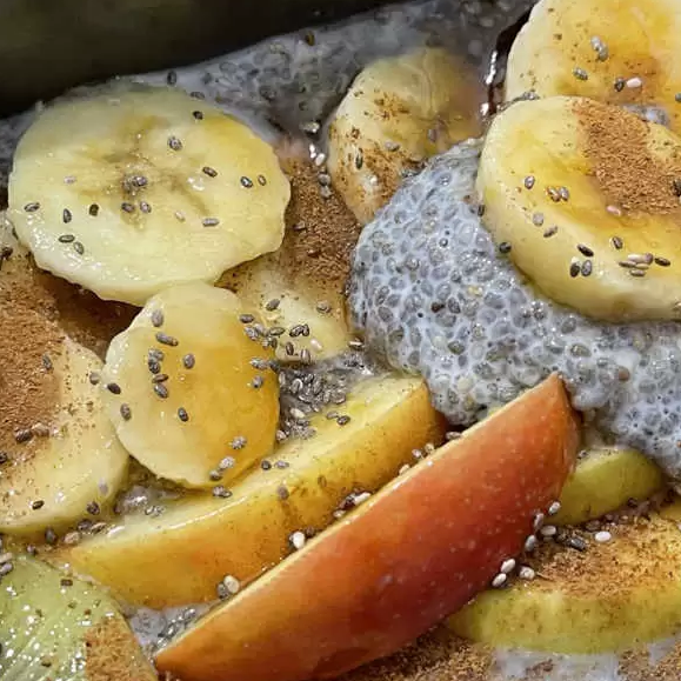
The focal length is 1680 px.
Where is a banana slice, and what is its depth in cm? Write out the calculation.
Pixel: (144, 192)
Edges: (9, 187), (288, 198)
Span in the image = sqrt((288 - 9)**2 + (198 - 187)**2) = 279 px
True span ~ 3.6 cm
Distance = focal length * true span / span in the image = 1680 * 3.6 / 279 = 21.7 cm
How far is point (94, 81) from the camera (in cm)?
22.6
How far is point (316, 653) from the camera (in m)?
0.19
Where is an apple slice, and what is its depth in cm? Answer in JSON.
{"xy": [392, 558], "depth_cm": 19.1}
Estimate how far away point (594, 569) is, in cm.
19.9
